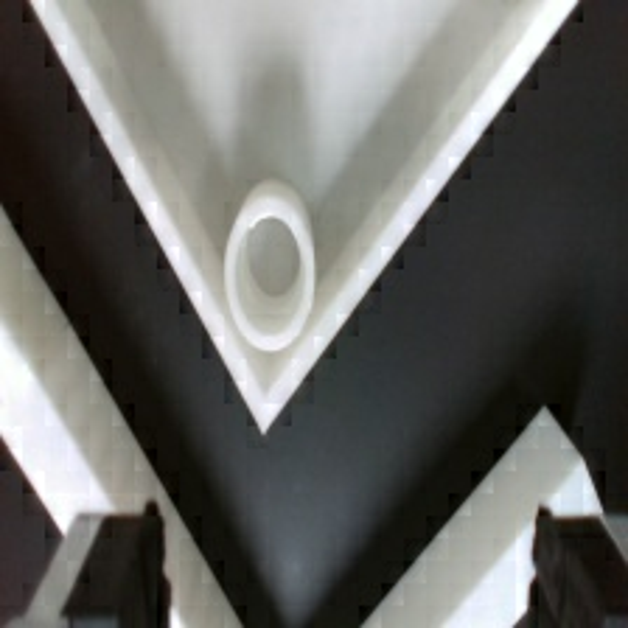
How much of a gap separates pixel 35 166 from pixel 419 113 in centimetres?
15.1

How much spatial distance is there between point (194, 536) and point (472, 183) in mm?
150

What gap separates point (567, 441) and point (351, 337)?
3.66 inches

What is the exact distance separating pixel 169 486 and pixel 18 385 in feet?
0.207

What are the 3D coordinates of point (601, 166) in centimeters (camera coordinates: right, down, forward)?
(11.8, -3.4, 18.6)

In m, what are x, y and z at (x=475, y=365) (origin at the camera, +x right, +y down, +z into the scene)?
(0.070, 0.014, 0.197)

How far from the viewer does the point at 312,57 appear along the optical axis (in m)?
0.171

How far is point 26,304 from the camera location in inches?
6.66

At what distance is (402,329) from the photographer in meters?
0.193

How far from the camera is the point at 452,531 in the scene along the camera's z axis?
0.658 feet

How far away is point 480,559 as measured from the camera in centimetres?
18.6

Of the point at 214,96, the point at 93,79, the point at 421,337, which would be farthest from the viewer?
the point at 421,337

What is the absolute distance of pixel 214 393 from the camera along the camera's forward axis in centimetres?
19.2

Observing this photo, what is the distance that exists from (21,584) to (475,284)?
22.0 centimetres

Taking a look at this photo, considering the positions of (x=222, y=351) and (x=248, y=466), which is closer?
(x=222, y=351)

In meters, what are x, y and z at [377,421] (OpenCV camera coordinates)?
(0.026, 0.029, 0.199)

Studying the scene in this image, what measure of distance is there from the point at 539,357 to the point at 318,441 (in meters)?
0.101

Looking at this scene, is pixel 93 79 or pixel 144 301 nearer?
pixel 93 79

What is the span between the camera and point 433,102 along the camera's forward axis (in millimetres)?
177

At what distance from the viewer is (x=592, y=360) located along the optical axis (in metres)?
0.200

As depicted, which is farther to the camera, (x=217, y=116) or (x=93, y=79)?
(x=217, y=116)

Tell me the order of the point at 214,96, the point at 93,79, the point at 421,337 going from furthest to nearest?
1. the point at 421,337
2. the point at 214,96
3. the point at 93,79

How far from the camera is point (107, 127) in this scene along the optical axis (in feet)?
0.487
